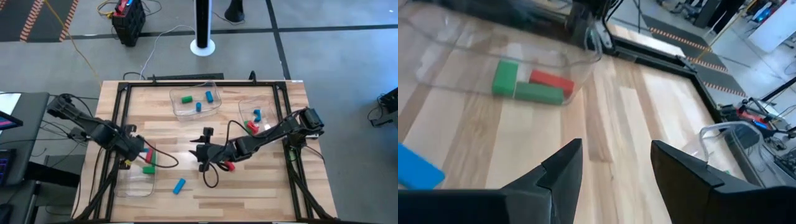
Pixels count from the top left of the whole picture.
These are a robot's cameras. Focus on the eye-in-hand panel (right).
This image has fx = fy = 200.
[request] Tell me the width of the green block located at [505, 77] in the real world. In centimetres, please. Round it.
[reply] ~3 centimetres
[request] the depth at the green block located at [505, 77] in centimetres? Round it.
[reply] ~31 centimetres
